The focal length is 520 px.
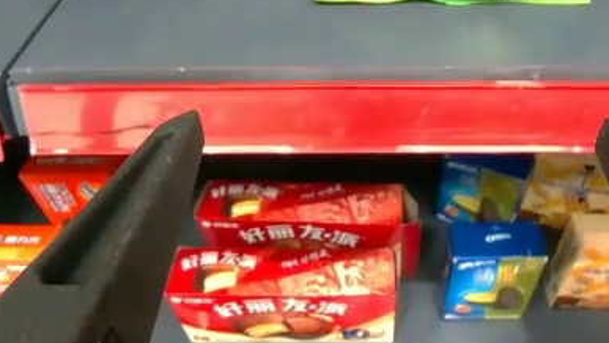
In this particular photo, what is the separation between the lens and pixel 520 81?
0.28 meters

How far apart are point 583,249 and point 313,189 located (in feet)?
0.95

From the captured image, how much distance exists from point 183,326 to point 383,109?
1.273 ft

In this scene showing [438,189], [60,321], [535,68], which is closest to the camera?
[60,321]

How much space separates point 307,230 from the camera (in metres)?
0.54

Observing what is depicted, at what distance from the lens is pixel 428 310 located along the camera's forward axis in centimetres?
58.9

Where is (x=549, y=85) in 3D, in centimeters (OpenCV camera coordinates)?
(14.1, -4.9, 27.9)

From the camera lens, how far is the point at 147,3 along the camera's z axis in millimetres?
345

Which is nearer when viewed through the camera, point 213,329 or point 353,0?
point 353,0

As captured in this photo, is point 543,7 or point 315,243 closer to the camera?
point 543,7

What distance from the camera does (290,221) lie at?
54.5 centimetres

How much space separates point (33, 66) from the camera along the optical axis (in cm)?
30.5

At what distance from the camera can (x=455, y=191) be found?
1.974 ft

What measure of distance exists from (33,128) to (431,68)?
0.22 meters

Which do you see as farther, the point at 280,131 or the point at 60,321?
the point at 280,131

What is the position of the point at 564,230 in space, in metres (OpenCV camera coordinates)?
(0.287, 0.066, 0.542)

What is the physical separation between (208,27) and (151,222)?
24.6cm

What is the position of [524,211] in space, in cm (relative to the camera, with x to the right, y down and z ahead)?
(26.3, 4.8, 59.0)

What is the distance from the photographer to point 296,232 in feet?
1.79

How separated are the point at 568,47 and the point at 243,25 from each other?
0.654 feet

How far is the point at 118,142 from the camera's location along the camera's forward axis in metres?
0.30

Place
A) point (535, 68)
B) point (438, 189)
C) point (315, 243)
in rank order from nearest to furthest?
point (535, 68), point (315, 243), point (438, 189)

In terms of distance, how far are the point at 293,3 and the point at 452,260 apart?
316mm
